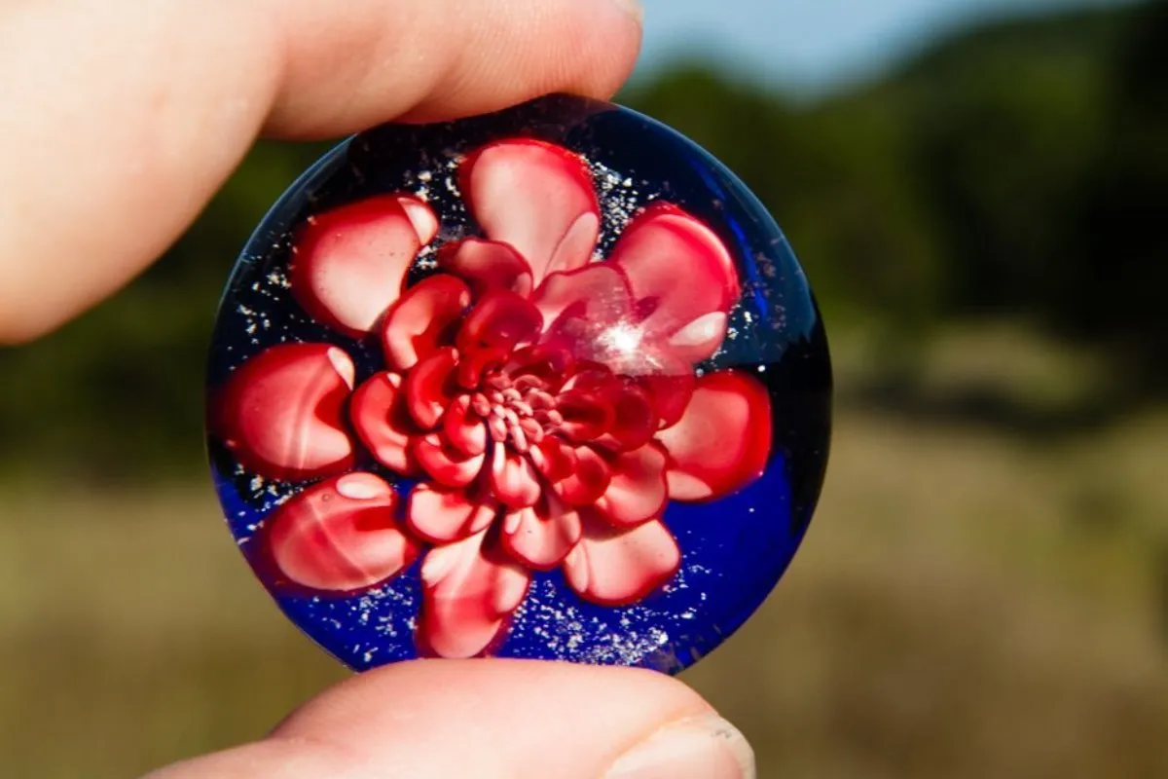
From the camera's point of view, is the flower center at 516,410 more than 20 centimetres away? No.
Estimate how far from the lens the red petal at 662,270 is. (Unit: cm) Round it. It's roughly 13 centimetres from the lens.
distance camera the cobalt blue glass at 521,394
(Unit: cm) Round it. I'd estimate 13 centimetres.
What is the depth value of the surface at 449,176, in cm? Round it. 13 centimetres from the camera.
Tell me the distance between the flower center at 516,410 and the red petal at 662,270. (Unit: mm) 12 millimetres
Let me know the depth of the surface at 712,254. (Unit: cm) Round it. Depth: 13 centimetres.
